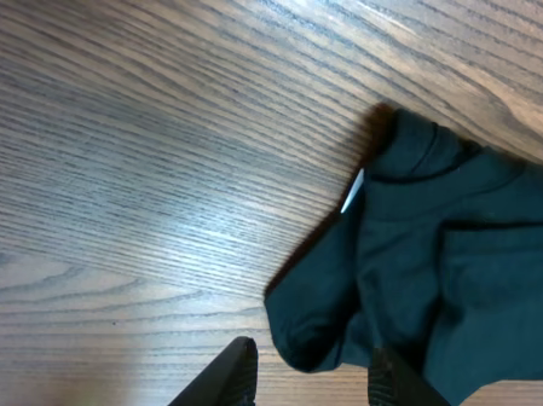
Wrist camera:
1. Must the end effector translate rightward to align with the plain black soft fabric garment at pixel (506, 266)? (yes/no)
Yes
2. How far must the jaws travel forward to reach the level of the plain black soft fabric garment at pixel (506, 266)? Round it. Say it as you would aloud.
Thirteen centimetres
